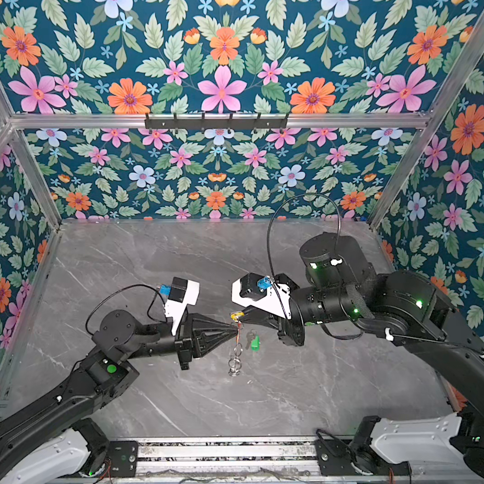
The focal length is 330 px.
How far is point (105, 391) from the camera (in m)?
0.533
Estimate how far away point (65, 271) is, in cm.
109.4
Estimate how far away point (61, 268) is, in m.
1.100
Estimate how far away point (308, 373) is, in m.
0.883
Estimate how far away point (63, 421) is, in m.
0.508
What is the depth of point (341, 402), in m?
0.838
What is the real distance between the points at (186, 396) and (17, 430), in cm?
46.5
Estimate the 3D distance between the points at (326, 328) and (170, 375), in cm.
49.4
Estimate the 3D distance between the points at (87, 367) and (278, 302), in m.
0.339
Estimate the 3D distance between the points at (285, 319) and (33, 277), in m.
0.942
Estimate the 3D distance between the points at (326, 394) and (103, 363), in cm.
58.7
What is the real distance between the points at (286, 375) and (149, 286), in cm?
54.6
